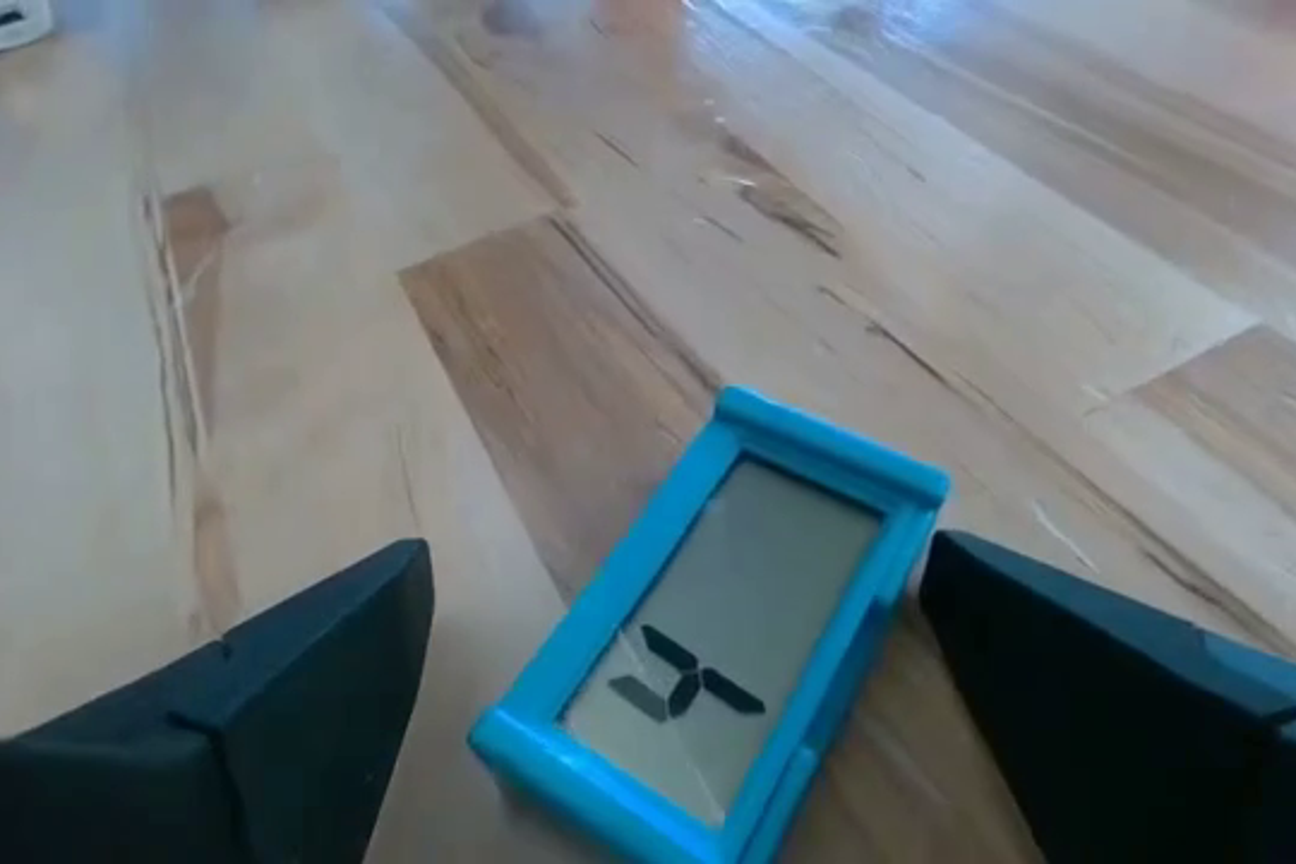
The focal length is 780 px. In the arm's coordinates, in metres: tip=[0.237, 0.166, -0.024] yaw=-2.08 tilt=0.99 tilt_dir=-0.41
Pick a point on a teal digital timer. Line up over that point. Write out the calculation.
Teal digital timer: at (618, 745)
Going straight down, the gripper lands at: (700, 565)
Error right in the image ≈ -0.010 m
Error up in the image ≈ -0.026 m
Image right, in the arm's axes = (cos(yaw), sin(yaw)) = (cos(-2.08), sin(-2.08)) = (-0.487, -0.873)
Image up, in the arm's axes = (-sin(yaw), cos(yaw)) = (0.873, -0.487)
Move = error right × image right + error up × image up = -0.010 × (-0.487, -0.873) + (-0.026) × (0.873, -0.487) = (-0.018, 0.021) m
Target = tip + move = (0.237, 0.166) + (-0.018, 0.021) = (0.219, 0.187) m
Length of the move = √((-0.018)² + 0.021²) = 0.028 m
Lined up before the move (within 0.02 m)? 0.028 ≥ 0.02, so no
